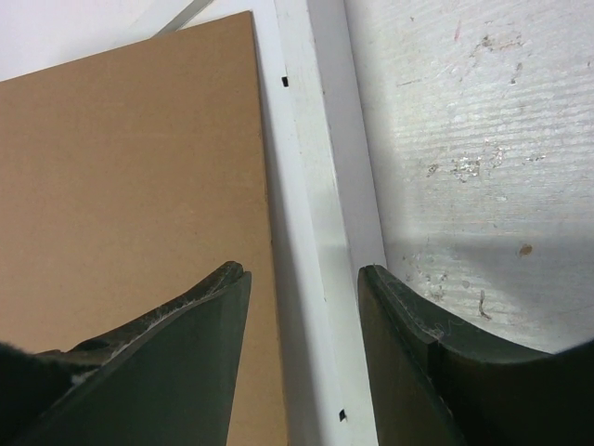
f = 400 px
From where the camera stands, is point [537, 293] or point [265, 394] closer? Point [537, 293]
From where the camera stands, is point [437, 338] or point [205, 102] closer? Point [437, 338]
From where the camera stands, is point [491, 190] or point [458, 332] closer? Point [458, 332]
